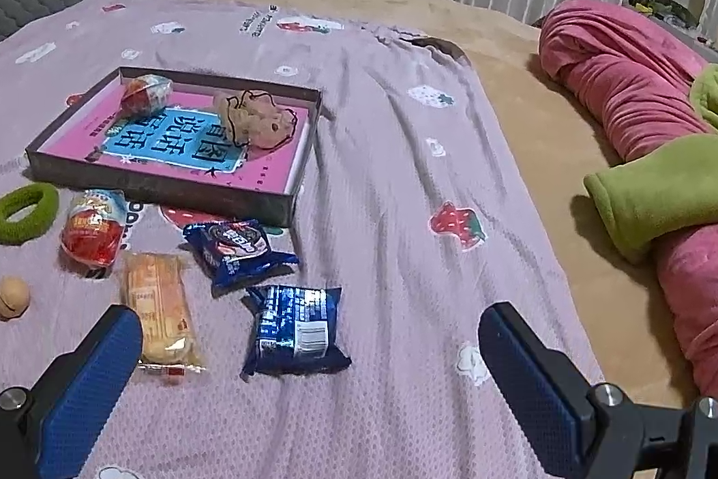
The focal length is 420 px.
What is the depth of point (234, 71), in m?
0.617
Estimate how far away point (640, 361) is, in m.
0.278
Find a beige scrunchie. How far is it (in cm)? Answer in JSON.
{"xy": [258, 118], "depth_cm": 45.6}
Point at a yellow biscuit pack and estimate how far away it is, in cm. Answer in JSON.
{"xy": [158, 306], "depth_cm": 25.5}
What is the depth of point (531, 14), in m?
2.451
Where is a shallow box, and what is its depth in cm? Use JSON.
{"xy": [154, 188], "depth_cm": 38.4}
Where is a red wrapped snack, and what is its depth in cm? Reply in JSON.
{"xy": [145, 93], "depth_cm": 48.2}
